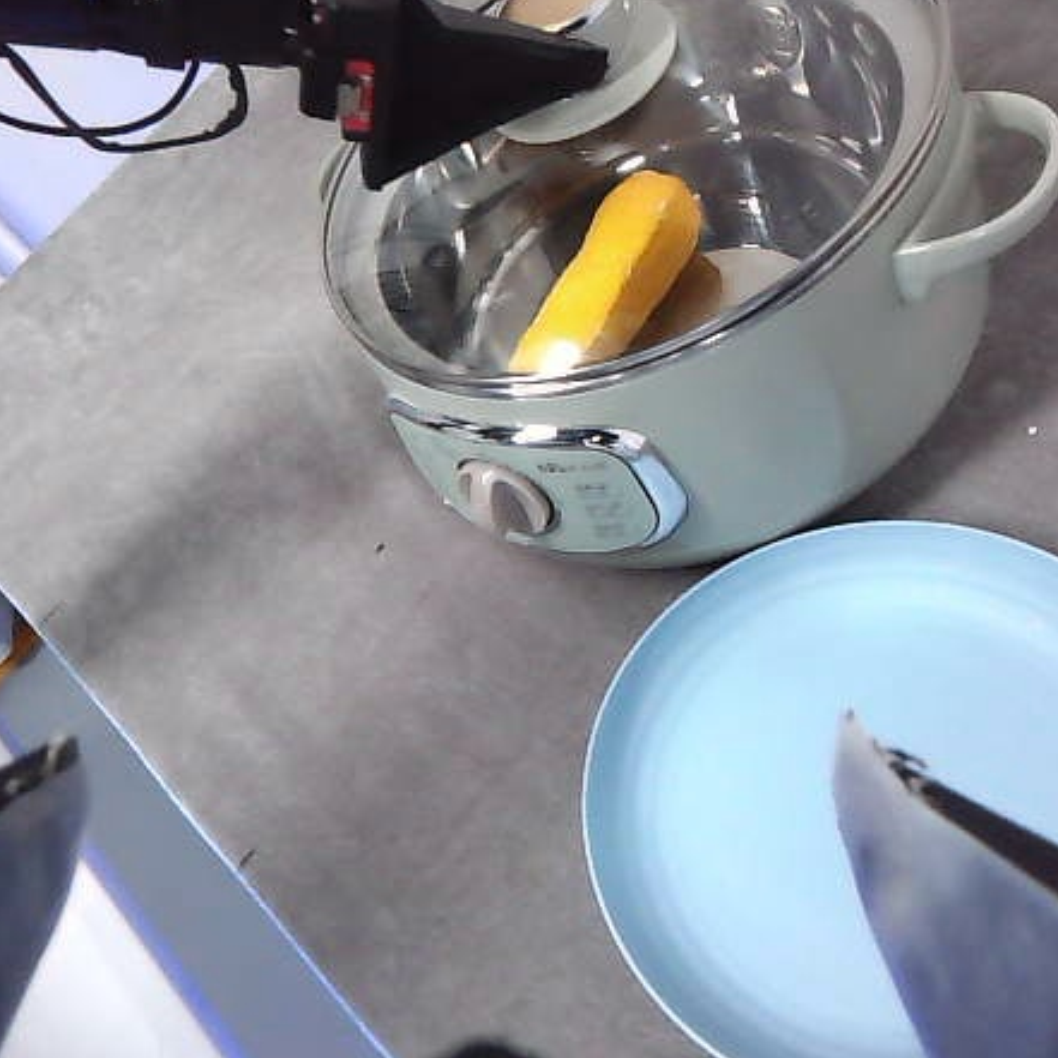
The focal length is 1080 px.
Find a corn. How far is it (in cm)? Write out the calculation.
Position in the image: (617, 272)
Edges: (574, 262), (653, 308)
Size in the image = √((653 − 574)² + (308 − 262)²) = 91 px
Physical size ≈ 3.8 cm
Depth = focal length × physical size / size in the image = 1080 × 3.8 / 91 = 45.1 cm
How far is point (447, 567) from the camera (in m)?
0.510
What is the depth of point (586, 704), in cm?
44.2
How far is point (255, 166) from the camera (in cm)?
76.8
